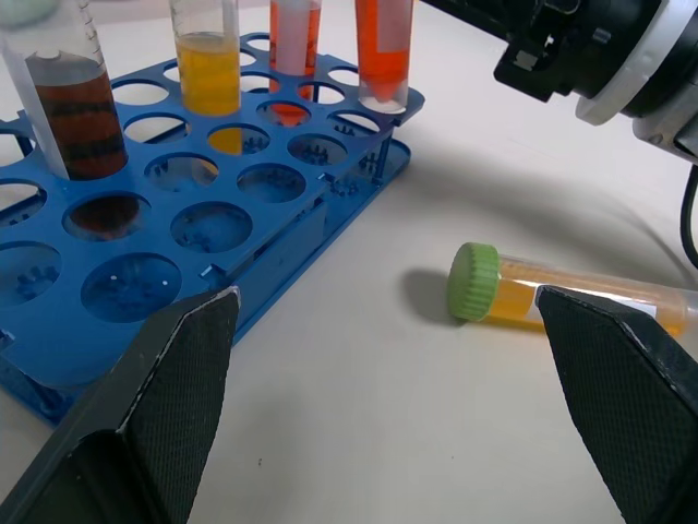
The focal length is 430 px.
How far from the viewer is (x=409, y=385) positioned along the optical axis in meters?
0.168

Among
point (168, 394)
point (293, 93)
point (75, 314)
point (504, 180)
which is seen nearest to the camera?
point (168, 394)

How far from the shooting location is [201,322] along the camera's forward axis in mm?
80

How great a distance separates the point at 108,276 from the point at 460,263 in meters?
0.142

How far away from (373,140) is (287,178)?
0.051 meters

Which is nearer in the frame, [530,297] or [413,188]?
[530,297]

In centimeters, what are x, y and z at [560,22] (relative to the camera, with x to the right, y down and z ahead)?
(8.3, -9.4, 16.8)

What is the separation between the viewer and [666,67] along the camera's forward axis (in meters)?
0.168

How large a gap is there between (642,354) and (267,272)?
134 millimetres

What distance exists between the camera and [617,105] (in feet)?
0.592

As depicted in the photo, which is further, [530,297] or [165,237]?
[530,297]

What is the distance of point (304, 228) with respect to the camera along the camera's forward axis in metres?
0.189

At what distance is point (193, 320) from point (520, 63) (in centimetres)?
17.8

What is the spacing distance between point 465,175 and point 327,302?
0.481 feet

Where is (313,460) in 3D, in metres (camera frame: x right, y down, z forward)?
(-0.012, 0.066, 0.143)

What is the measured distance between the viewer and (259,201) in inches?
6.73

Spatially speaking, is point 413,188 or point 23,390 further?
point 413,188

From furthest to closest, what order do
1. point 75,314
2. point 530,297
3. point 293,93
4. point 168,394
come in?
point 293,93, point 530,297, point 75,314, point 168,394

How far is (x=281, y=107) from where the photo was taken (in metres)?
0.241

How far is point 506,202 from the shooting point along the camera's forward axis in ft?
0.882

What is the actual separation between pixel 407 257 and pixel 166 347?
16.6cm

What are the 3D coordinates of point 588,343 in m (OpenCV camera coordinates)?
(0.045, 0.015, 0.081)

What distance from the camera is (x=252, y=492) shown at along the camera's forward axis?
0.437 ft
